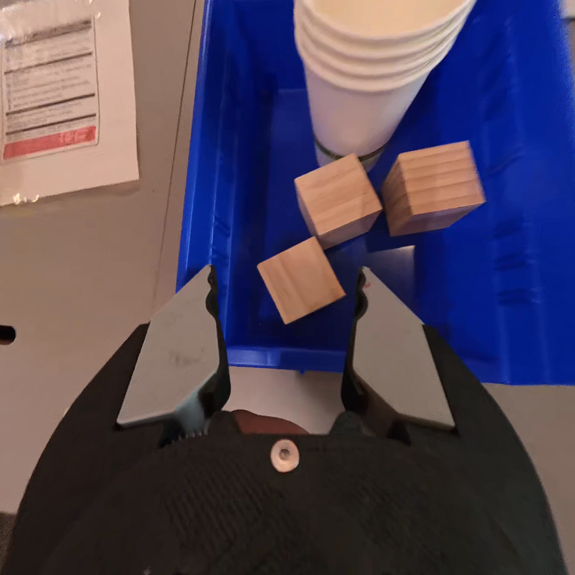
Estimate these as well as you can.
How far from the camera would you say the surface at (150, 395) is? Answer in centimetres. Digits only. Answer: 7
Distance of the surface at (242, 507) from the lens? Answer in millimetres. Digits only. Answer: 43
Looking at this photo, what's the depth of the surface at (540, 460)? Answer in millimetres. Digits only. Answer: 194
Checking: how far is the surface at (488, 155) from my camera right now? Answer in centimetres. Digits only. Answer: 18
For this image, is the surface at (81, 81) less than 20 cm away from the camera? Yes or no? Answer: no
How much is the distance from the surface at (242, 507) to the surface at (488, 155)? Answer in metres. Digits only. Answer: 0.25
